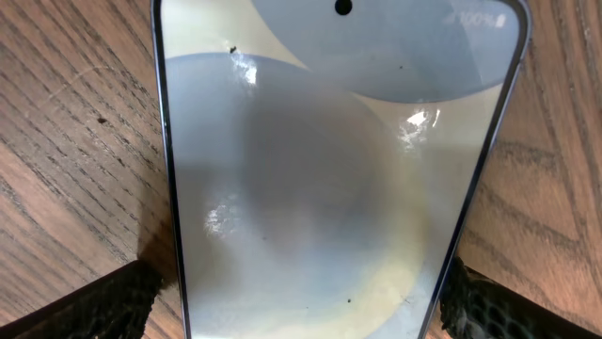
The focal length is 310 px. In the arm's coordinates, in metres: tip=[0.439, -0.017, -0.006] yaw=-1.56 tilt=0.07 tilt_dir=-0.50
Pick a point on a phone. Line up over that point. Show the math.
Phone: pixel (333, 98)
Going straight down, the gripper lands at: (299, 278)
Gap right in the picture ≈ 0.008 m
Gap up in the picture ≈ 0.056 m
Picture right, in the arm's axes = (cos(yaw), sin(yaw)) = (cos(-1.56), sin(-1.56)) = (0.011, -1.000)
Picture up, in the arm's axes = (-sin(yaw), cos(yaw)) = (1.000, 0.011)
Move = gap right × picture right + gap up × picture up = 0.008 × (0.011, -1.000) + 0.056 × (1.000, 0.011) = (0.056, -0.007) m
Target = tip + move = (0.439, -0.017) + (0.056, -0.007) = (0.495, -0.024) m
Distance to move = √(0.056² + (-0.007)²) = 0.056 m
Already lined up (within 0.02 m)? 0.056 ≥ 0.02, so no
